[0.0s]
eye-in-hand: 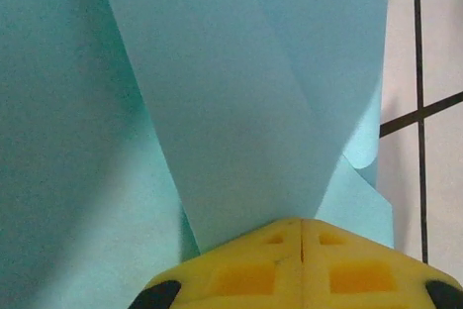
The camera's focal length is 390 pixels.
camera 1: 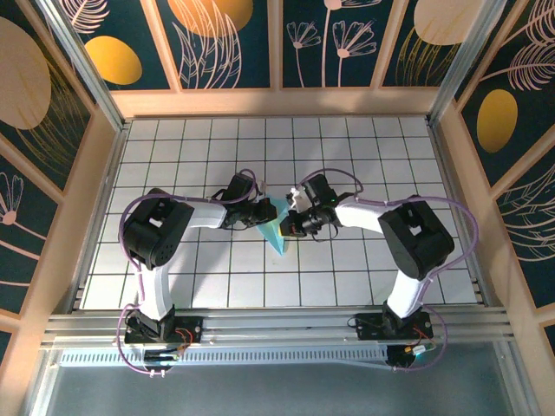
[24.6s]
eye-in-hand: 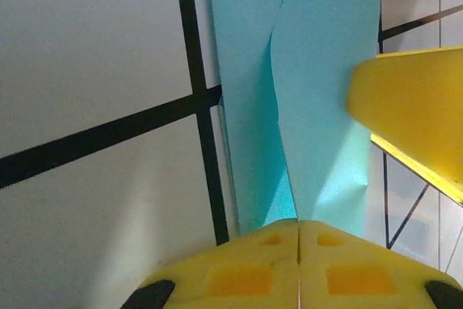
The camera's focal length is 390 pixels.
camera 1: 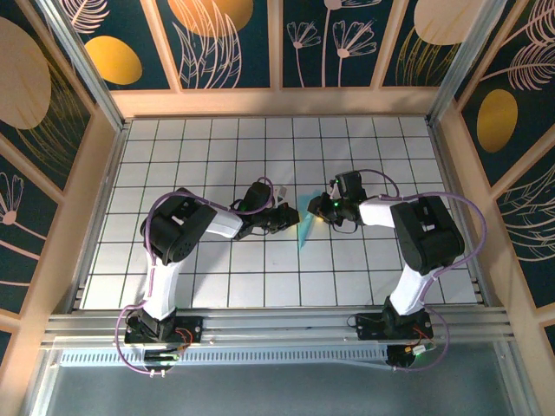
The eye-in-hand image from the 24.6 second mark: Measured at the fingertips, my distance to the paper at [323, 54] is 2 inches.
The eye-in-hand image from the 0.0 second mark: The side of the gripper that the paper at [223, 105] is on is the left.
